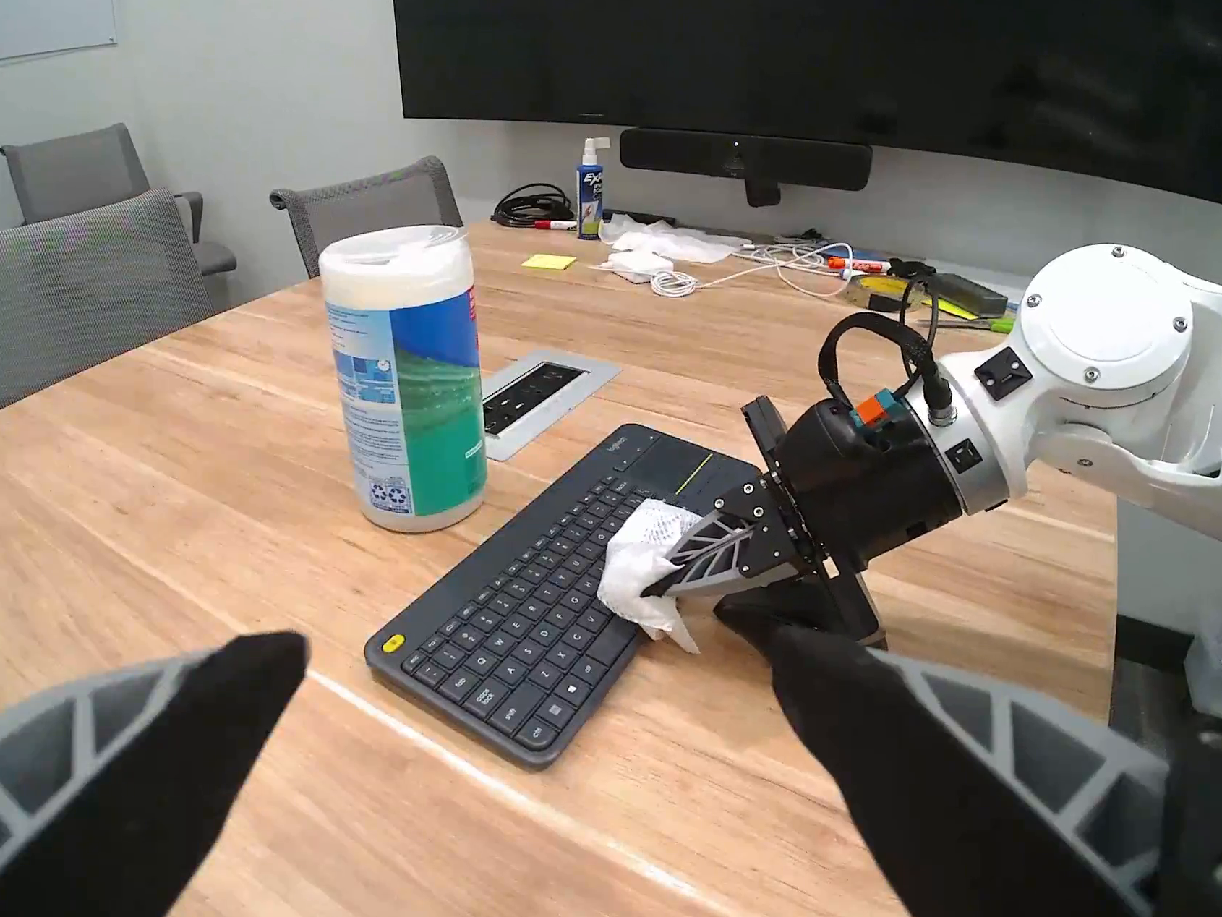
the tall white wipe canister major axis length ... 0.225 meters
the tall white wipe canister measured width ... 0.101 meters
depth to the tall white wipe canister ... 0.450 meters
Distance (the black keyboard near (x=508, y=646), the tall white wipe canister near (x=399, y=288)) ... 0.237 meters
